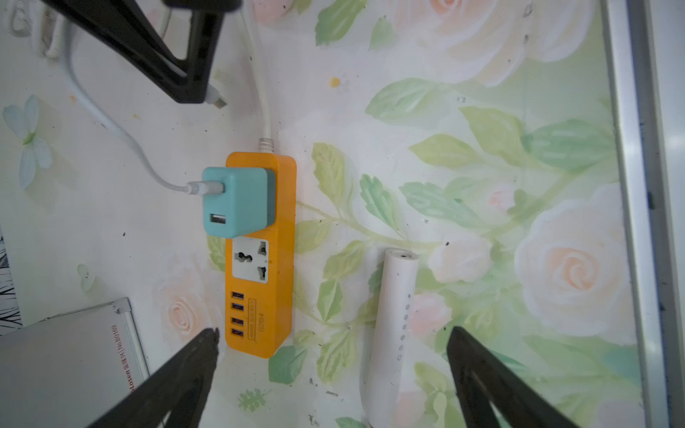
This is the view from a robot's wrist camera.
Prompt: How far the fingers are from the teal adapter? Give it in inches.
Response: Approx. 3.6 inches

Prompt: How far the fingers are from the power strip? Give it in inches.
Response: Approx. 4.7 inches

